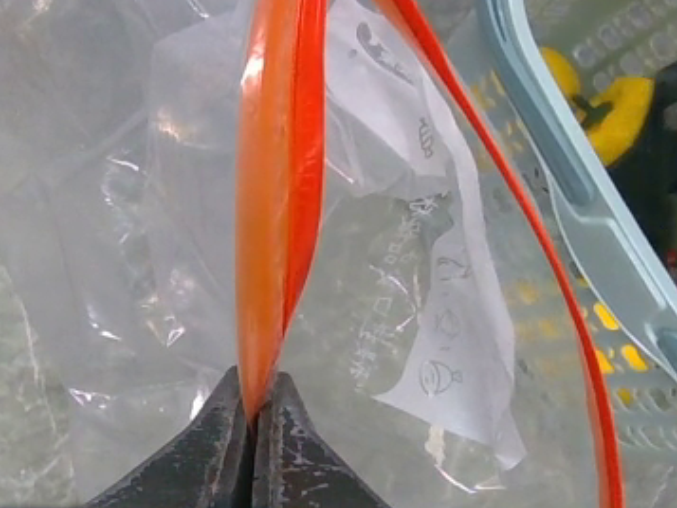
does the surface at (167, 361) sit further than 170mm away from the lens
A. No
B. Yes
B

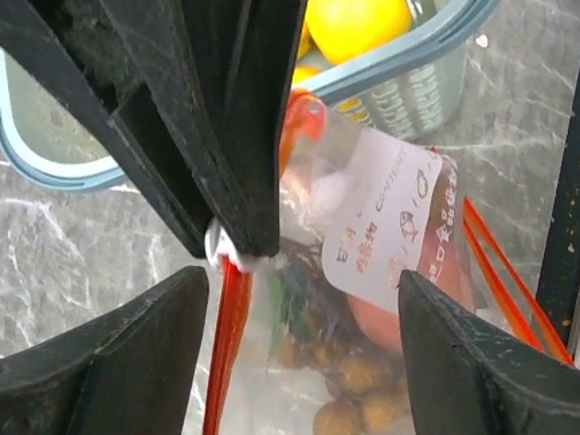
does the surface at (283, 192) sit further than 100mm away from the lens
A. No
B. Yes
B

